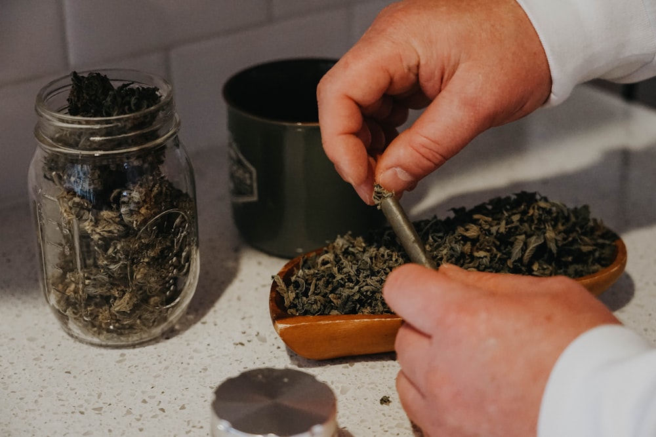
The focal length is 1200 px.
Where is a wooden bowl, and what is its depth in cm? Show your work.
Pixel: (374, 325)
Endpoints: (279, 335), (623, 270)
Size in the image = √((623 − 279)² + (335 − 270)²) = 350 px
Real size ≈ 16.2 cm
Depth = focal length × real size / size in the image = 1200 × 16.2 / 350 = 55.5 cm
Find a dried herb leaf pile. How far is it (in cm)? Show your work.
Pixel: (455, 244)
Endpoints: (277, 283), (610, 230)
Size in the image = √((610 − 277)² + (283 − 230)²) = 337 px
Real size ≈ 16.8 cm
Depth = focal length × real size / size in the image = 1200 × 16.8 / 337 = 59.8 cm
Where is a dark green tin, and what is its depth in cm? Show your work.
Pixel: (286, 162)
Endpoints: (260, 64), (307, 251)
Size in the image = √((307 − 260)² + (251 − 64)²) = 193 px
Real size ≈ 10.3 cm
Depth = focal length × real size / size in the image = 1200 × 10.3 / 193 = 64.0 cm
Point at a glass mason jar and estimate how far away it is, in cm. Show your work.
Pixel: (115, 215)
Endpoints: (99, 71), (126, 344)
Size in the image = √((126 − 99)² + (344 − 71)²) = 274 px
Real size ≈ 12.8 cm
Depth = focal length × real size / size in the image = 1200 × 12.8 / 274 = 56.1 cm
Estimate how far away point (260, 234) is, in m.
0.654
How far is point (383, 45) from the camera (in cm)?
57.9
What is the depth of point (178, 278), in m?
0.585
